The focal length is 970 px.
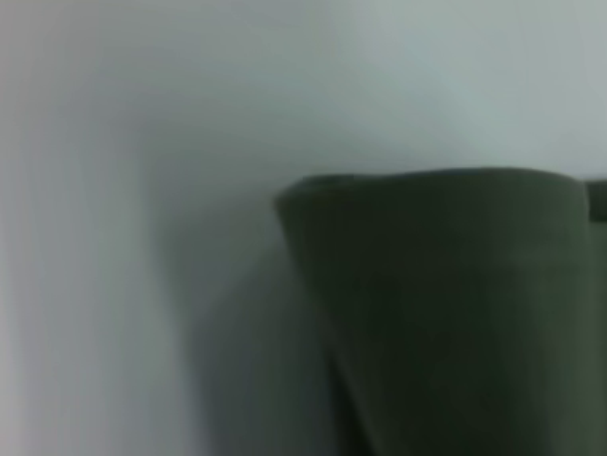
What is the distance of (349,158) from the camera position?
25.6 cm

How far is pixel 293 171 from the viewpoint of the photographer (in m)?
0.242

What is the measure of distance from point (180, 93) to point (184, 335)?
57 millimetres

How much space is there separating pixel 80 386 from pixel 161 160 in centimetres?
5.5

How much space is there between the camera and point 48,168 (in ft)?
0.656

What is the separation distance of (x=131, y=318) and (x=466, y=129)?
13.1cm

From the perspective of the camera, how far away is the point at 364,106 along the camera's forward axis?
265mm

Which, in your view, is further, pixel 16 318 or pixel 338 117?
pixel 338 117

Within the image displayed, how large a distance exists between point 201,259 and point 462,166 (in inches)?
3.91

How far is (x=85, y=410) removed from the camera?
0.192 m

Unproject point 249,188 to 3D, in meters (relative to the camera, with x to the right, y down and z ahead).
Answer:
(-0.013, -0.009, 0.233)

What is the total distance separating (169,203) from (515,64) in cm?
14.8

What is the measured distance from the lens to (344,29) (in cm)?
26.7

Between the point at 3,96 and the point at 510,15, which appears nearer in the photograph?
the point at 3,96

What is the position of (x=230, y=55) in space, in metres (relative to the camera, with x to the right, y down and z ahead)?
(-0.018, -0.042, 0.239)

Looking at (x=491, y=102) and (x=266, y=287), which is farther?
(x=491, y=102)

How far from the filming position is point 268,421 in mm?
220

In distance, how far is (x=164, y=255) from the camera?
0.697ft

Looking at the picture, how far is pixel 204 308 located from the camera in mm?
216

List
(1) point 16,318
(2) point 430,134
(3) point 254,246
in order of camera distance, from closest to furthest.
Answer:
1. (1) point 16,318
2. (3) point 254,246
3. (2) point 430,134

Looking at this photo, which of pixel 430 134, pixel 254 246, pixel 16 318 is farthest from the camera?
pixel 430 134

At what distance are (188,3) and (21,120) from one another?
5.6cm

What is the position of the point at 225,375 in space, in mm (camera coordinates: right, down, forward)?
(-17, 33, 215)
